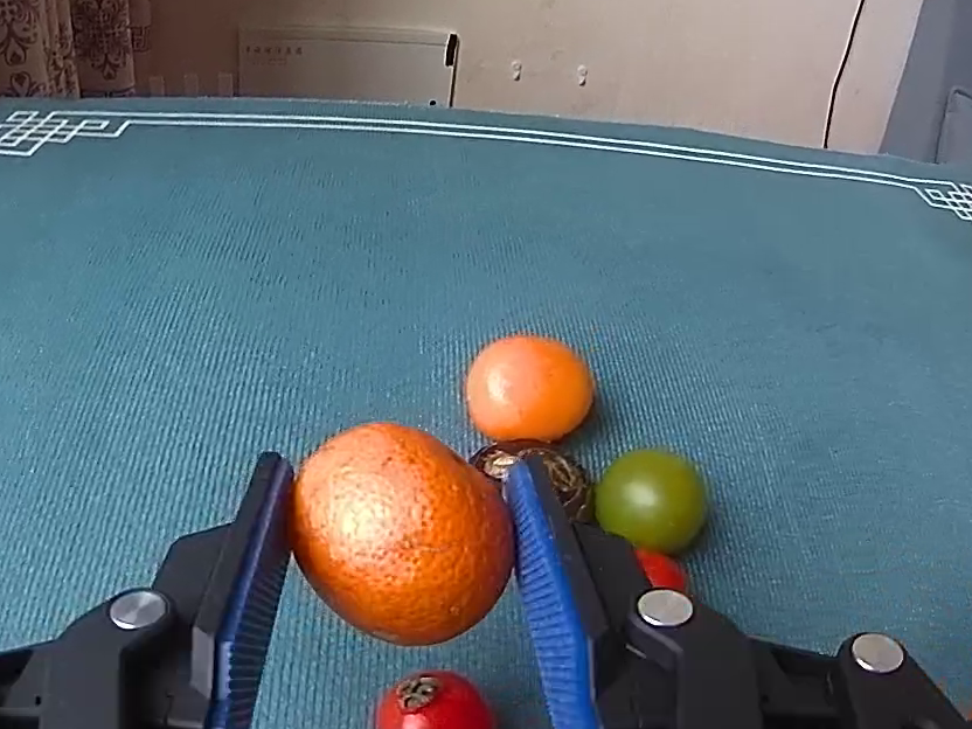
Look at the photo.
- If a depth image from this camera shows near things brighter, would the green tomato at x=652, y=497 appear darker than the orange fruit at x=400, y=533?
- yes
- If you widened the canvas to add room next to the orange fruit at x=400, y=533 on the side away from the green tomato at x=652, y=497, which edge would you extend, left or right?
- left
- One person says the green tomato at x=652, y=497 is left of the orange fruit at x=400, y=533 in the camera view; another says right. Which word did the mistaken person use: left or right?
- left
